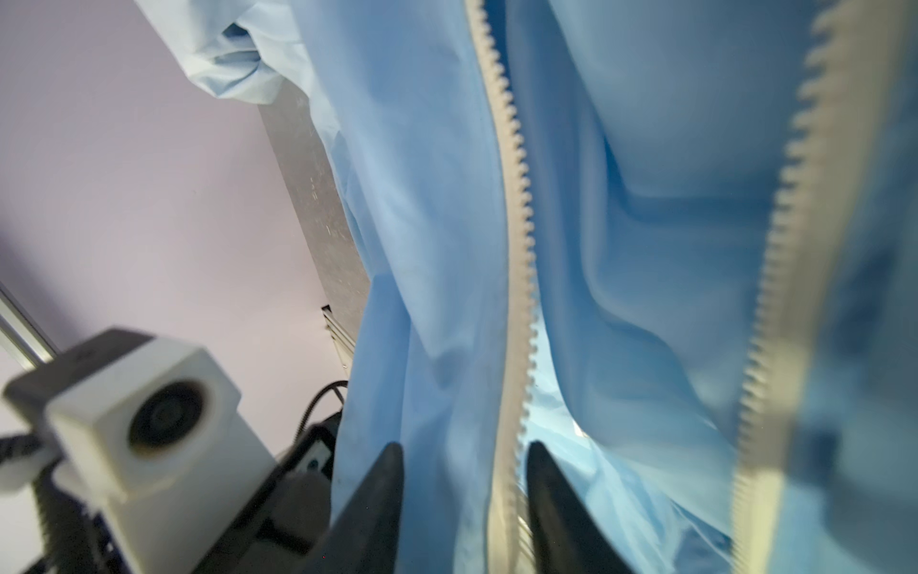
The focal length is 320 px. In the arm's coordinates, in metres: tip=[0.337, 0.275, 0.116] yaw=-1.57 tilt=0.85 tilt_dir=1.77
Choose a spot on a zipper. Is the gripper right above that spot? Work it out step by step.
Zipper: at (508, 529)
Going straight down, the gripper lands at: (460, 460)
Offset right in the image ≈ 0.021 m
Offset up in the image ≈ 0.006 m (measured in the arm's xy plane; from this camera angle, the point appears below the landing spot)
Image right, in the arm's axes = (cos(yaw), sin(yaw)) = (cos(-1.57), sin(-1.57)) = (0.001, -1.000)
Image up, in the arm's axes = (-sin(yaw), cos(yaw)) = (1.000, 0.001)
Move = offset right × image right + offset up × image up = 0.021 × (0.001, -1.000) + 0.006 × (1.000, 0.001) = (0.006, -0.021) m
Goal = tip + move = (0.337, 0.275) + (0.006, -0.021) = (0.343, 0.254) m
Distance to move = √(0.006² + (-0.021)²) = 0.022 m
Lined up (within 0.02 m)? 0.022 ≥ 0.02, so no
